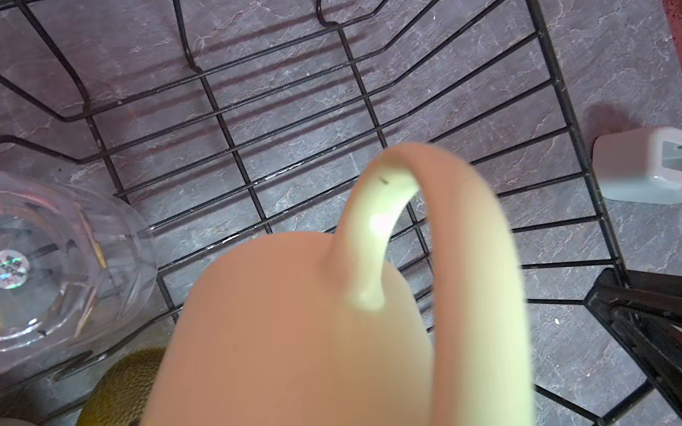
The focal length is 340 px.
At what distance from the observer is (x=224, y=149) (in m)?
0.249

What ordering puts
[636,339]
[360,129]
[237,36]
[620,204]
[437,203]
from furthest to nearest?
1. [620,204]
2. [360,129]
3. [237,36]
4. [636,339]
5. [437,203]

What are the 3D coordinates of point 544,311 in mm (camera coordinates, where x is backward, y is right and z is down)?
(-352, 193, 91)

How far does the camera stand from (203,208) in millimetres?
239

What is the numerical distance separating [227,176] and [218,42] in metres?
0.093

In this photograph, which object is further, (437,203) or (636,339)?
(636,339)

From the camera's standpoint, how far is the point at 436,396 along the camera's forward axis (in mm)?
42

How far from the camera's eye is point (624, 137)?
14.44 inches

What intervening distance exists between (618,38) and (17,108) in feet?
1.809

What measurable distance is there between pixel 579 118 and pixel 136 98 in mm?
411

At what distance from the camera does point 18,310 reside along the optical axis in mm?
108

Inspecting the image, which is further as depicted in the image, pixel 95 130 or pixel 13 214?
pixel 95 130

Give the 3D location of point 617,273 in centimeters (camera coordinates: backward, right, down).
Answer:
(-20.9, 15.1, 3.3)

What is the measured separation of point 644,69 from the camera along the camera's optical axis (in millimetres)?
427

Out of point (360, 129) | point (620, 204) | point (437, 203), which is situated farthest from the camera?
point (620, 204)

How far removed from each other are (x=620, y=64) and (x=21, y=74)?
0.542 m

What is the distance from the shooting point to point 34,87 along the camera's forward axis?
0.206 meters

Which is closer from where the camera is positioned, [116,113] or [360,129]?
[116,113]

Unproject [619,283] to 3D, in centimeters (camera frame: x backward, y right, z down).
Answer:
(-21.0, 15.3, 3.8)

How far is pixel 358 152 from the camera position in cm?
29.0

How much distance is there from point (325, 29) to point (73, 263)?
22.5 centimetres

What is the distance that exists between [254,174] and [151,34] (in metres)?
0.116

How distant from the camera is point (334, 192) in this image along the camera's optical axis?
10.98 inches
